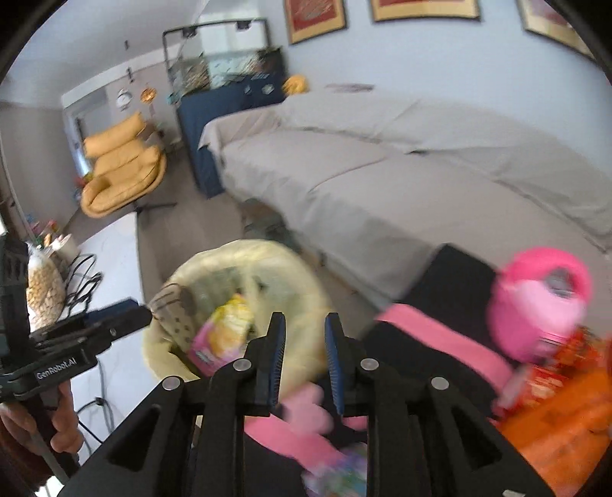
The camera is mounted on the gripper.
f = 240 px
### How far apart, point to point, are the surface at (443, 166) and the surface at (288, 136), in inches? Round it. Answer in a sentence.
The distance from the surface at (443, 166) to the surface at (288, 136) is 37 in.

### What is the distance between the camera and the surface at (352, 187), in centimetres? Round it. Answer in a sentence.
Measured from the camera, the surface at (352, 187) is 71 cm away.

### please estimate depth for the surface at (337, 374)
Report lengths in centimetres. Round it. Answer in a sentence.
Seen from the camera, the surface at (337, 374) lies at a depth of 8 cm.

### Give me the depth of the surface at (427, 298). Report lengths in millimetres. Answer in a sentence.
From the viewpoint of this photo, the surface at (427, 298) is 252 mm away.

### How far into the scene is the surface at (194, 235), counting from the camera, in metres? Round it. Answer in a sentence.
Seen from the camera, the surface at (194, 235) lies at a depth of 1.42 m.

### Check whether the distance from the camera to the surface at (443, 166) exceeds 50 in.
no

